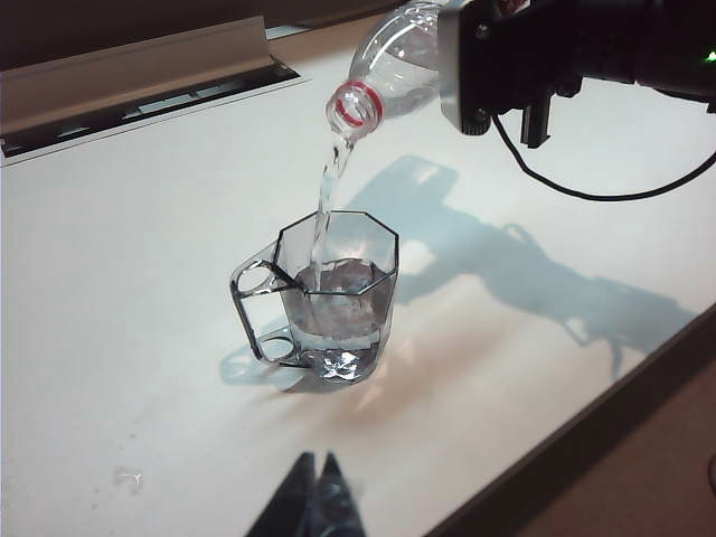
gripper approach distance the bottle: 27 cm.
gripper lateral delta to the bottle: Right by 2 cm.
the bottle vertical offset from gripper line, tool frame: Up by 3 cm.
